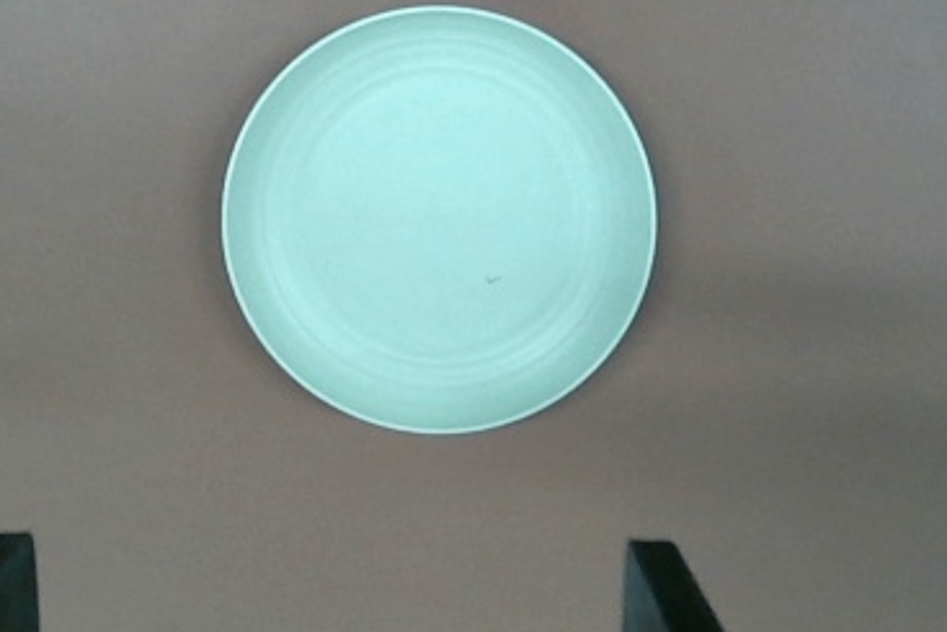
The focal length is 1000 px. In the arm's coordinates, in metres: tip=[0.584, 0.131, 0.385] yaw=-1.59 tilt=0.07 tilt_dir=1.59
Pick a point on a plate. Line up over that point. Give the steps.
Plate: pixel (442, 207)
Going straight down, the gripper lands at: (428, 223)
Offset right in the picture ≈ 0.008 m
Offset up in the picture ≈ 0.009 m
Picture right, in the arm's axes = (cos(yaw), sin(yaw)) = (cos(-1.59), sin(-1.59)) = (-0.019, -1.000)
Picture up, in the arm's axes = (-sin(yaw), cos(yaw)) = (1.000, -0.019)
Move = offset right * picture right + offset up * picture up = 0.008 * (-0.019, -1.000) + 0.009 * (1.000, -0.019) = (0.009, -0.008) m
Target = tip + move = (0.584, 0.131) + (0.009, -0.008) = (0.593, 0.123) m
Distance to move = sqrt(0.009^2 + (-0.008)^2) = 0.012 m
Lined up to begin with (within 0.02 m)? 0.012 < 0.02, so yes
